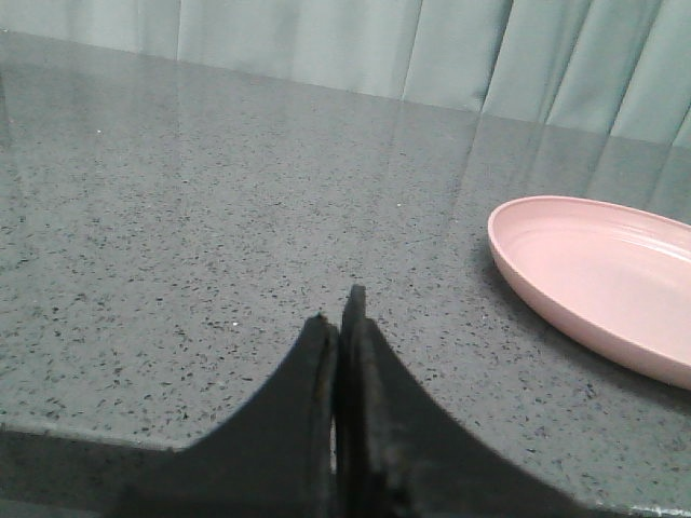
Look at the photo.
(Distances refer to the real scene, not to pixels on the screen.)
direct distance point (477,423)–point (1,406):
17 centimeters
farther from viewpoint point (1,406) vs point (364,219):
Point (364,219)
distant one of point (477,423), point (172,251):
Point (172,251)
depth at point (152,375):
21 centimeters
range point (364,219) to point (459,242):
7 centimeters
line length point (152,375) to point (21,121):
33 centimeters
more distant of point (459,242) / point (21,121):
Point (21,121)
